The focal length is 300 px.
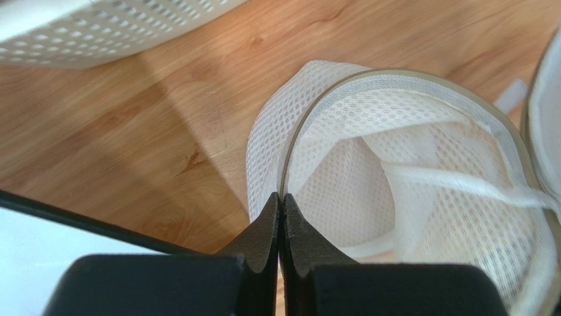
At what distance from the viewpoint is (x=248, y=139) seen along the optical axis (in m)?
0.250

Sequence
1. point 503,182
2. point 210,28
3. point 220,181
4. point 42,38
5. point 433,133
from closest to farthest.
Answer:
point 42,38 < point 503,182 < point 433,133 < point 210,28 < point 220,181

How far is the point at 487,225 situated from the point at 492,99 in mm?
137

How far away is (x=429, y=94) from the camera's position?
0.553 feet

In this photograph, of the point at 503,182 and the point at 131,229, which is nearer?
the point at 503,182

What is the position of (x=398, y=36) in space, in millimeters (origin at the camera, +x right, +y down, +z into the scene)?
(92, -95, 234)

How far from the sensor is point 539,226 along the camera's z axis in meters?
0.146

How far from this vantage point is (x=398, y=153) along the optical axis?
0.628ft

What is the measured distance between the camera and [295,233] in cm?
9.3

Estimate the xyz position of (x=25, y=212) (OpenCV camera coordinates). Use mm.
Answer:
(-113, 24, 132)

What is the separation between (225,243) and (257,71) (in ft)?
0.500

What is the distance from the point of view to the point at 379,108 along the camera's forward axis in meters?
0.173

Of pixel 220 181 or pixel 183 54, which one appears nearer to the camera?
pixel 183 54

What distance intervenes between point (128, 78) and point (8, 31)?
136mm

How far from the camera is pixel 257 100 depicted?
245 mm

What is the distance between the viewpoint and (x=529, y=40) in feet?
0.762

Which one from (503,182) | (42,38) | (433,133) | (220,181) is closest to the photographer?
(42,38)

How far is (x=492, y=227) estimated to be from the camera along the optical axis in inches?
6.02

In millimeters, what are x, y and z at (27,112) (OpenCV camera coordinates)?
(-211, -38, 250)

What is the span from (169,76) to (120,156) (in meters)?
0.080

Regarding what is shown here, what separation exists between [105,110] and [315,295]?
0.268m

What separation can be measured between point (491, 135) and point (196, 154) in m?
0.210
